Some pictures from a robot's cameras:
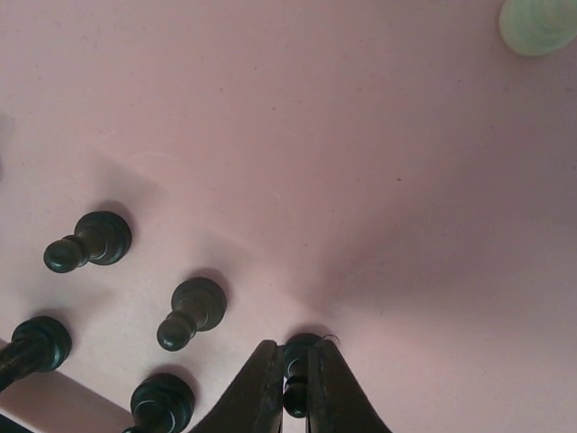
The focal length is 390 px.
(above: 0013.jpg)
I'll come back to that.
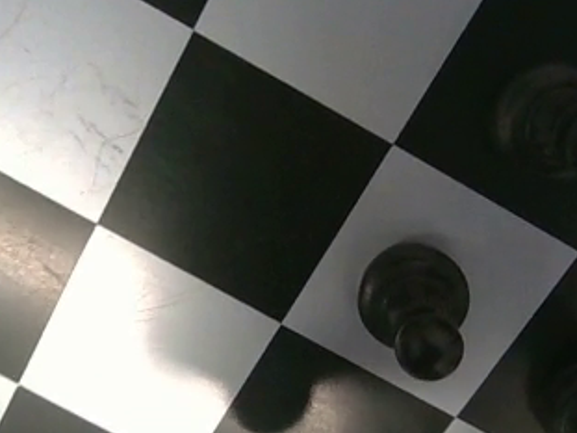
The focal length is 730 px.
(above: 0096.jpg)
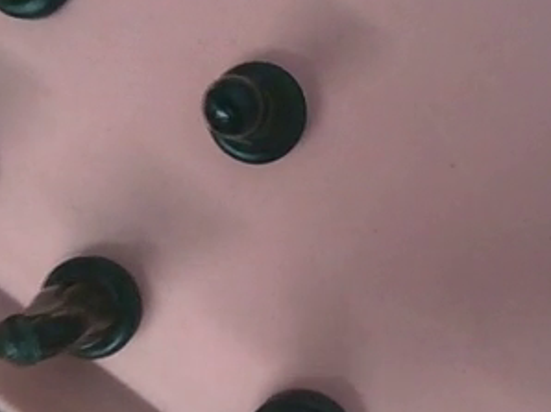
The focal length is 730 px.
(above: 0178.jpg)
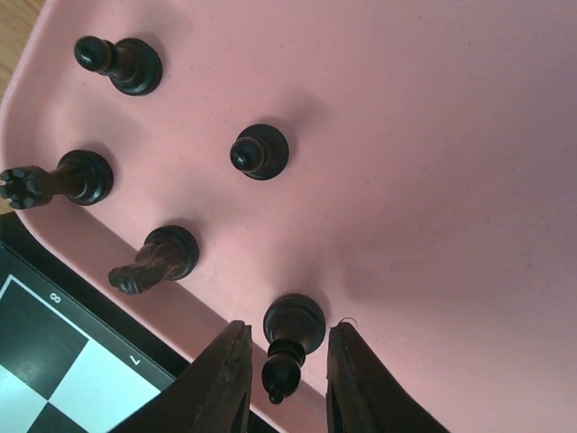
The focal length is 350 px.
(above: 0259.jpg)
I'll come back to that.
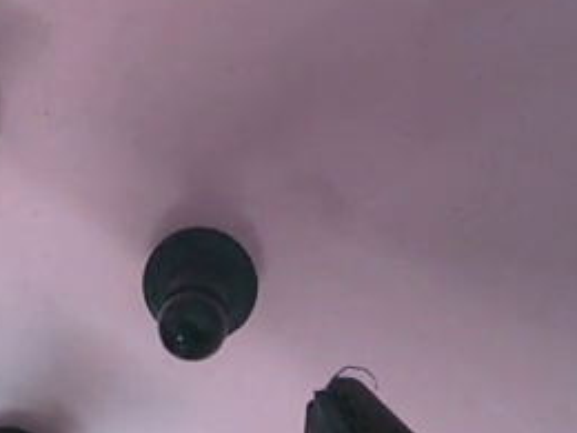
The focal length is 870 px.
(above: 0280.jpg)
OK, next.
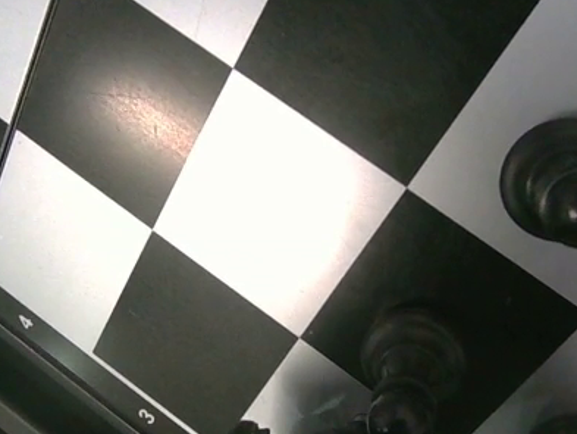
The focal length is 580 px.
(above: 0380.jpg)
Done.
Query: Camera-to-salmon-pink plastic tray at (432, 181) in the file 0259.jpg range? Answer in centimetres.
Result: Looks like 9.7 cm.
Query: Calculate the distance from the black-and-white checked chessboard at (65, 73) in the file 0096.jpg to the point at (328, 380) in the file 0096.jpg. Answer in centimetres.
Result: Just about 6.0 cm.
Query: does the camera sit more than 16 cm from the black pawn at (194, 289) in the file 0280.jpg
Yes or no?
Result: No
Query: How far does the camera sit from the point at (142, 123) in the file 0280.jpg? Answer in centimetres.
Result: Depth: 12.0 cm.
